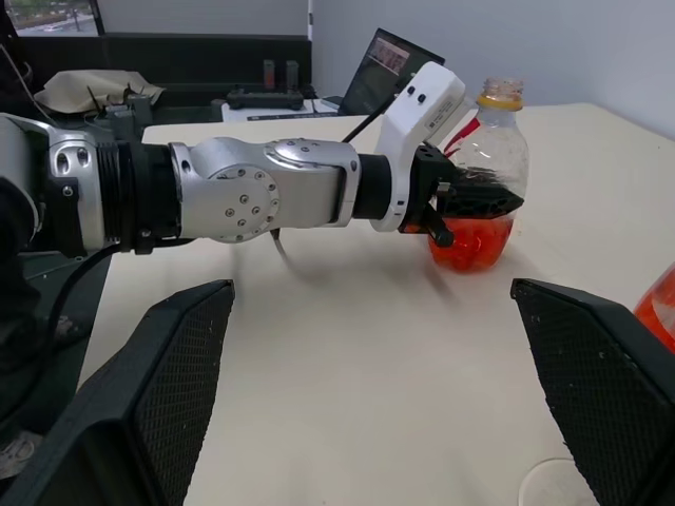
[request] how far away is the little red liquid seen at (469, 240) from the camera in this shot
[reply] 33.5 centimeters
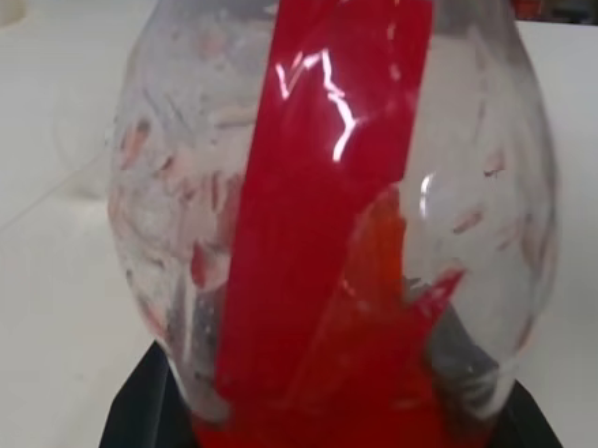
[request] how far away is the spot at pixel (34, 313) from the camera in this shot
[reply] 22.7 centimeters
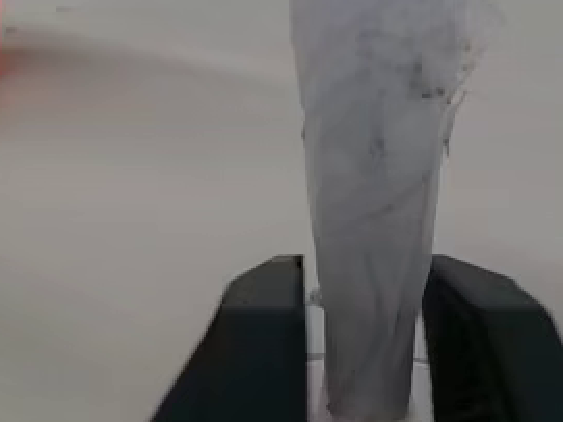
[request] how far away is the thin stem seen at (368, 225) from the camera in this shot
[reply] 7.9 centimeters
